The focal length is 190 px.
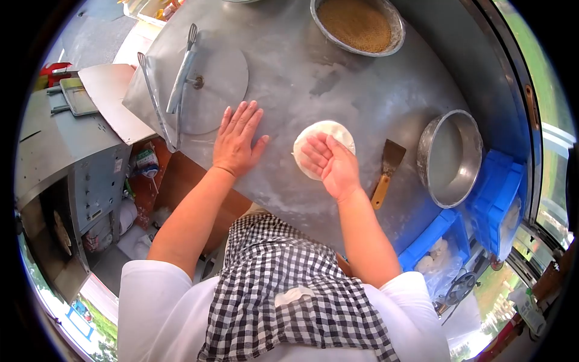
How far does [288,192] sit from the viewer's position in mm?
465

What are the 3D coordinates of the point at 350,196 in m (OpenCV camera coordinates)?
(0.109, 0.009, 0.366)

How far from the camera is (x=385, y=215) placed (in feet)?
1.750

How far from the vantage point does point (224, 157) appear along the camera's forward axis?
1.226 feet

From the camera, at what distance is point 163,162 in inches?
38.05

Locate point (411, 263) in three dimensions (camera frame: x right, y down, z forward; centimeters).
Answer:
(38.9, 24.2, 51.1)

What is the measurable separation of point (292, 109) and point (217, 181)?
0.224 meters

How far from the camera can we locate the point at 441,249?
22.88 inches

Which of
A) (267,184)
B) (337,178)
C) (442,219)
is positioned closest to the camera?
(337,178)

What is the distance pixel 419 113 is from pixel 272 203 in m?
0.475

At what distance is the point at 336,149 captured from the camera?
1.233 feet

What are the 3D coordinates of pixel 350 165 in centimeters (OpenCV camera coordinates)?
(10.8, -5.2, 35.9)

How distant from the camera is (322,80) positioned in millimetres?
364

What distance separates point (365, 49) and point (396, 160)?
11.81 inches

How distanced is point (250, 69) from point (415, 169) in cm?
51.0

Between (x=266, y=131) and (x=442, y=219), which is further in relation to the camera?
(x=442, y=219)

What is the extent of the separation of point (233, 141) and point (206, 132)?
0.094 m

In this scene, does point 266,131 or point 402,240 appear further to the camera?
point 402,240

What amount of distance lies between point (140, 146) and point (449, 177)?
1527mm

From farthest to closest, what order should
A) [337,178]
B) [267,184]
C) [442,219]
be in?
1. [442,219]
2. [267,184]
3. [337,178]

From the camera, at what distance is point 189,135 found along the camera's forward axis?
38.8 cm

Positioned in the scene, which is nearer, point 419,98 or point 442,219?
point 419,98

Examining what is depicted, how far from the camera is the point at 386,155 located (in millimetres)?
435
